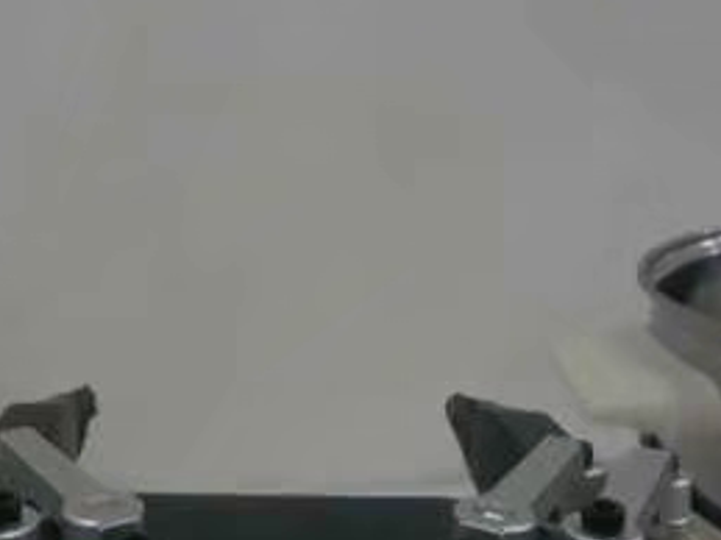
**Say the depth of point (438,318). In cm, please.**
70.2 cm

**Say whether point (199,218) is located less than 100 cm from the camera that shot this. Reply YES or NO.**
YES

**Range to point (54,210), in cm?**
65.5 cm

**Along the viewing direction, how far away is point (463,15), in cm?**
65.2 cm

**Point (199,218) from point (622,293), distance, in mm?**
318 mm

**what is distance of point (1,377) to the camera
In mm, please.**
681 mm

